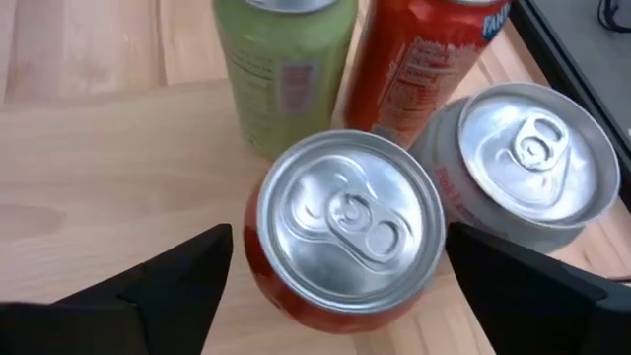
> If you convert top-origin pixel y to y-up coordinates using y' = height - y, which has the smaller y', the pale green can at (286, 35) or the silver-and-peach can at (514, 152)?
the silver-and-peach can
> In a mirror-image copy of this picture, where would the pale green can at (286, 35) be relative to the silver-and-peach can at (514, 152): right or left?
right
> If something is placed just left of the pale green can at (286, 35) in the picture, is it on the side of the pale green can at (286, 35) that faces the red can at (428, 35)?
no
> If pixels are streamed from the bottom row upward, does the red can at (428, 35) arrive after the silver-and-peach can at (514, 152)?
yes
> If the gripper slid straight sideways into the red can at (428, 35), which side of the red can at (428, 35), as the camera sees it, would not take the hit, left or right?
right
